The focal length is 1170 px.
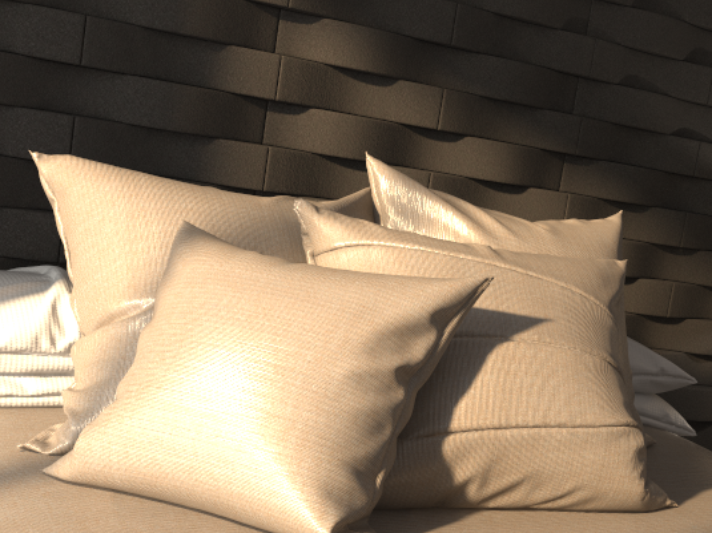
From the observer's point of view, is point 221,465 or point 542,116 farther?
point 542,116

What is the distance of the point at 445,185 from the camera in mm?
2840

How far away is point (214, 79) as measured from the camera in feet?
8.55

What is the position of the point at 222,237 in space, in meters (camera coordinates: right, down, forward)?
(-0.21, -0.05, 2.01)

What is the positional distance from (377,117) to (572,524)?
1256 millimetres

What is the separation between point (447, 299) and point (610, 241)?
82 centimetres

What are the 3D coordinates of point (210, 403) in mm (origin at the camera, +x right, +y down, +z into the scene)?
(-189, 183, 1610)

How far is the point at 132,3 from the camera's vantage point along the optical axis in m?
2.51

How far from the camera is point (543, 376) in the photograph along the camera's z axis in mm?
1820

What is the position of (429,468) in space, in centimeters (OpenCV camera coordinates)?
(11, 30, 174)

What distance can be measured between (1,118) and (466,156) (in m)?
1.03

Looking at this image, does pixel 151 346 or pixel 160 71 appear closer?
pixel 151 346

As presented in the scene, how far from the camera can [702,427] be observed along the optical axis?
3344mm

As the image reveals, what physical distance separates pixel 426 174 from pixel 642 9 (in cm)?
74

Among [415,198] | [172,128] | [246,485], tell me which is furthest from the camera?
[172,128]

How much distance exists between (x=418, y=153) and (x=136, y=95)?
2.18ft

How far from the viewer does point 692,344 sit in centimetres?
325

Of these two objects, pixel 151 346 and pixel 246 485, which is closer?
pixel 246 485

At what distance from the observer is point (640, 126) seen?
303cm

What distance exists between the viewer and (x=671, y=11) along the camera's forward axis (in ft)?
9.99

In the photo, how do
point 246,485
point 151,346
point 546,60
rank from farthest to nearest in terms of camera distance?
1. point 546,60
2. point 151,346
3. point 246,485

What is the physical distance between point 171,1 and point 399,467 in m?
1.23

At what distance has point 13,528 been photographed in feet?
5.18
